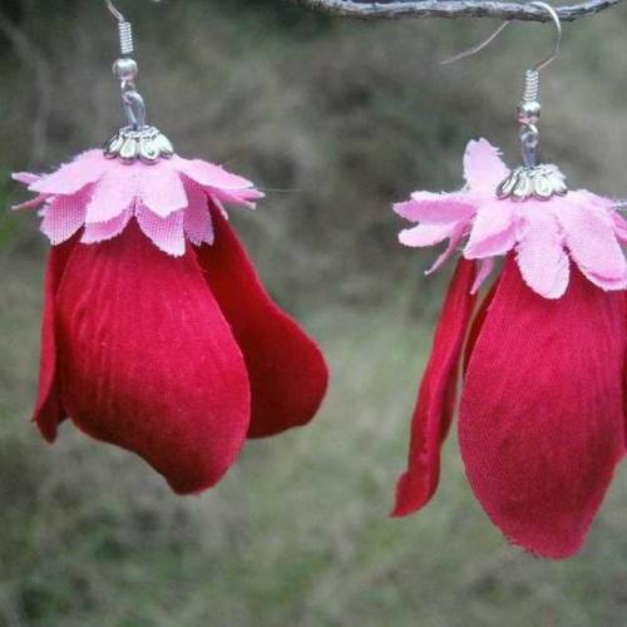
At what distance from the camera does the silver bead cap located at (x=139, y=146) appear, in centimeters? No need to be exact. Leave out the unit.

24

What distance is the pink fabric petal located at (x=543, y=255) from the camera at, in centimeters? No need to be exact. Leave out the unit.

23

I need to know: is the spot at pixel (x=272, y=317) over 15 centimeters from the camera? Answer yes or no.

Yes

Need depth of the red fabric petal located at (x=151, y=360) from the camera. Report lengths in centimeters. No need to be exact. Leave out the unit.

23

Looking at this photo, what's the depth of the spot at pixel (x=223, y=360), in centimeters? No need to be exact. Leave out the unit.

24

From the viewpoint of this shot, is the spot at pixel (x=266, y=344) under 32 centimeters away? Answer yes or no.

Yes

